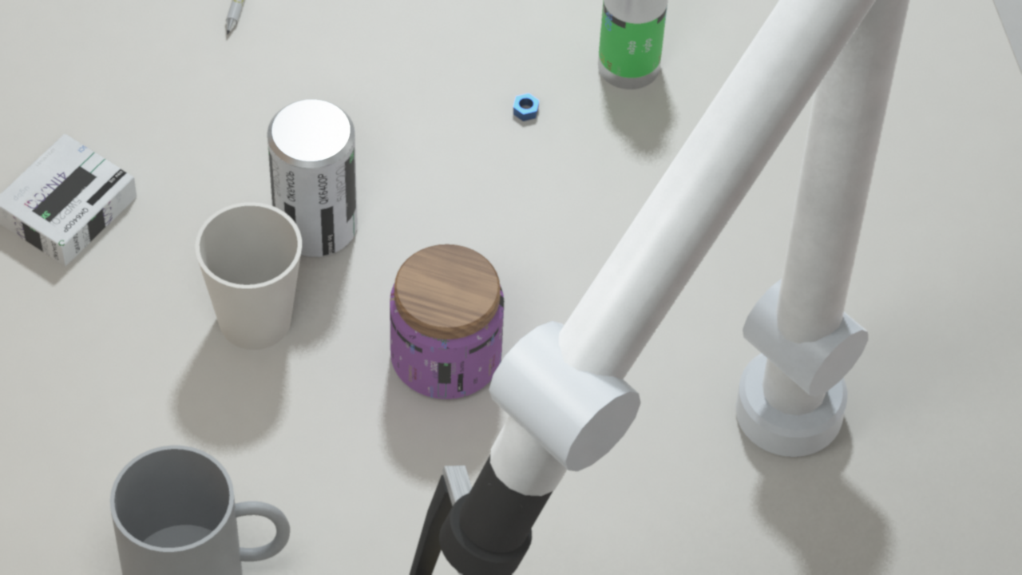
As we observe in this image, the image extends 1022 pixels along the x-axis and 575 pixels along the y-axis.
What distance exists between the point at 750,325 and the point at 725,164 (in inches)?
15.25

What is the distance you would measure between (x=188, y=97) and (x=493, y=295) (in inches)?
14.51

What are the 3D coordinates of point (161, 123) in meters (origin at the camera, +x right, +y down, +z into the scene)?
(-0.282, -0.133, 2.192)

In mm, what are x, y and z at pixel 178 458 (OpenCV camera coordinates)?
(-233, 120, 1898)

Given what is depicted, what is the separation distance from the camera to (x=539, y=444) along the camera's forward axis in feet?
5.319

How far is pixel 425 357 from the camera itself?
2000 millimetres

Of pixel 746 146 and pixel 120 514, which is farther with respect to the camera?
pixel 120 514

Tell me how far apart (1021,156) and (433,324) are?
53.8 centimetres

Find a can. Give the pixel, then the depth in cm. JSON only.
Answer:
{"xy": [314, 173], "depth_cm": 202.8}

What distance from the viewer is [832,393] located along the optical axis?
2.019m

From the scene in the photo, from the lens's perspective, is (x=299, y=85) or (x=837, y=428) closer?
(x=837, y=428)

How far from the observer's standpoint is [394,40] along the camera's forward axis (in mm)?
2249

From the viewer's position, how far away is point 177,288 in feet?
6.886

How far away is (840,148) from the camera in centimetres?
174.2

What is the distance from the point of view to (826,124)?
1730 millimetres

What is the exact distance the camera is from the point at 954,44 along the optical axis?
2264 millimetres

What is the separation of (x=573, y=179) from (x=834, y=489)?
34.3 cm

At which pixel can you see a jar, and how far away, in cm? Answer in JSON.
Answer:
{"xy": [446, 321], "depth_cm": 197.5}

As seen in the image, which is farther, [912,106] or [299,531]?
[912,106]
